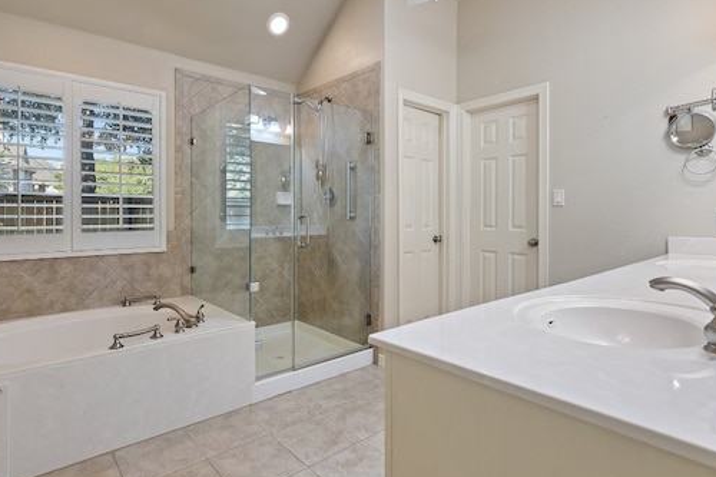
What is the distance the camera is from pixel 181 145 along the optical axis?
9.67ft

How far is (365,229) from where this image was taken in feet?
10.2

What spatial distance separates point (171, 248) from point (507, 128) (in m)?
2.91

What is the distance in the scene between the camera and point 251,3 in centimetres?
286

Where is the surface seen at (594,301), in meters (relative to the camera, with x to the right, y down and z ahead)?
(0.76, 0.20, 1.31)

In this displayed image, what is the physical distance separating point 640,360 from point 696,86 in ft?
7.96

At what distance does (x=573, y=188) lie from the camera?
113 inches

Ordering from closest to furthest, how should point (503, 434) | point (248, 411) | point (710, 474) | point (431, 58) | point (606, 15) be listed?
point (710, 474)
point (503, 434)
point (248, 411)
point (606, 15)
point (431, 58)

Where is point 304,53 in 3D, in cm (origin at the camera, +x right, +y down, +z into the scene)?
(-51, -170, 341)

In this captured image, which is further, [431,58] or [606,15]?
[431,58]

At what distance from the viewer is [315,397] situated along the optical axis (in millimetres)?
2460

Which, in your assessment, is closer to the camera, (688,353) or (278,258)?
(688,353)

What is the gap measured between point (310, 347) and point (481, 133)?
2.33 meters

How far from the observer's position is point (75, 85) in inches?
94.7

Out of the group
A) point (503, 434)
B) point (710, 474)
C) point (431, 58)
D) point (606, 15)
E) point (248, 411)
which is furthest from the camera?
point (431, 58)

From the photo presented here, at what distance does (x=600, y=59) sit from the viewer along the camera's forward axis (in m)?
2.70

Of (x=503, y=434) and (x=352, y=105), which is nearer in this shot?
(x=503, y=434)

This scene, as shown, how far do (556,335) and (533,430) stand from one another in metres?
0.32

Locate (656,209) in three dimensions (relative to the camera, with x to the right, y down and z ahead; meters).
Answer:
(1.84, -0.18, 2.55)

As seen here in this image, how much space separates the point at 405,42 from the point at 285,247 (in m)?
1.88

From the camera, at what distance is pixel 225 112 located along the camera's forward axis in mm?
2879

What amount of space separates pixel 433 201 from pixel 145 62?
8.55 feet

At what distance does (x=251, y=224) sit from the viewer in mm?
2747
